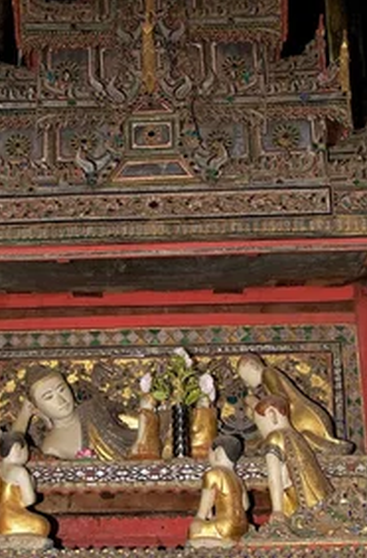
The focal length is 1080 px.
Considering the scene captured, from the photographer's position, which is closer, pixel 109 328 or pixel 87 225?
pixel 87 225

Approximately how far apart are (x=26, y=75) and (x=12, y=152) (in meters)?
0.63

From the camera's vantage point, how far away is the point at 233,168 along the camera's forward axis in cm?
679

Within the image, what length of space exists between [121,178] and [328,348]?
2.04 metres

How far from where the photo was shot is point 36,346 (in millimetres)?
7668

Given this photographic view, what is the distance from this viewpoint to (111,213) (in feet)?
21.7

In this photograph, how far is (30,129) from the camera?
22.8 feet

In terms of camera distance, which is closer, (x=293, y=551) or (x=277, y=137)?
(x=293, y=551)

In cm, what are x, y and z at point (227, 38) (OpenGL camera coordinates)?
(30, 163, -743)

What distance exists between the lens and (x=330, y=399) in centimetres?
753

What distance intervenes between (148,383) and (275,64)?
233cm

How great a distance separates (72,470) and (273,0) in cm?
347

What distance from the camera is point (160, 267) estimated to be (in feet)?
23.2

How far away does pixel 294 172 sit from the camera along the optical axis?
6767 millimetres

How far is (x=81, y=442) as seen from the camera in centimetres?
705

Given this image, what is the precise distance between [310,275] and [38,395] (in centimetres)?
200

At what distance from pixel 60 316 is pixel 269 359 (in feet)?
5.04

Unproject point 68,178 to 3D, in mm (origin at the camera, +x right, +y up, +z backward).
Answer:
(-723, 628, -6734)

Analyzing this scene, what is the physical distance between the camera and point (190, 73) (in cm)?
720

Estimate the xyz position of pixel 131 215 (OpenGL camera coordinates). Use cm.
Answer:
(-32, 39, -660)
